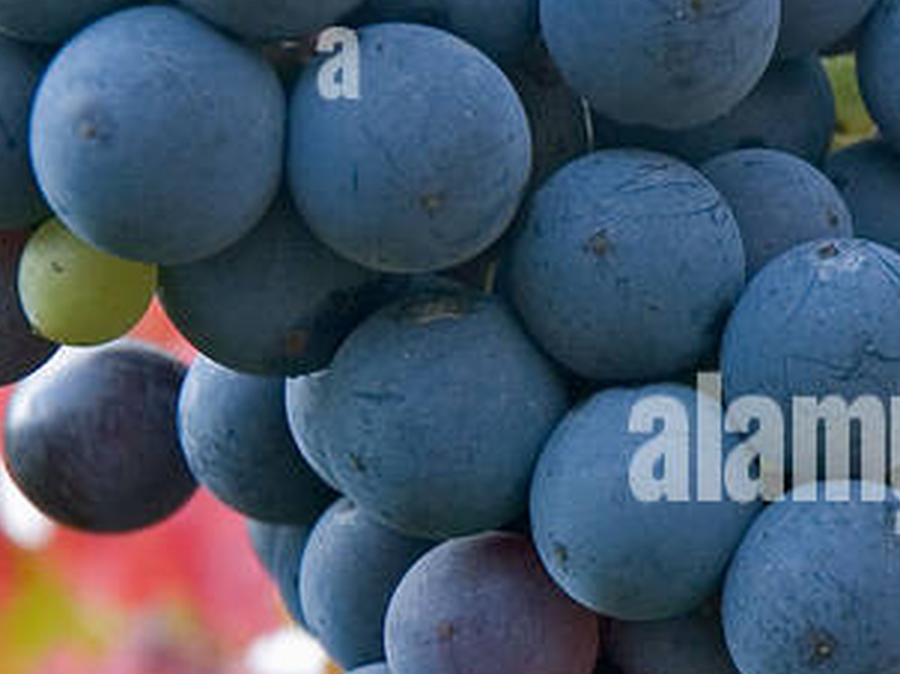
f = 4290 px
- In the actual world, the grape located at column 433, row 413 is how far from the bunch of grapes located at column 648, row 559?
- 1.4 cm
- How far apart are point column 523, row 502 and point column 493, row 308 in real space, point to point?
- 1.0 cm
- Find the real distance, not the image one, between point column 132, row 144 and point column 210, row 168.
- 0.4 cm
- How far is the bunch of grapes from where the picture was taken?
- 22.3 cm
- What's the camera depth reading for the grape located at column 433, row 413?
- 22.5 cm
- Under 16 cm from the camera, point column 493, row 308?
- no
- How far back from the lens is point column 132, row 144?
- 21.4 cm
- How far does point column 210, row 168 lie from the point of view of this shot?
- 21.6 cm
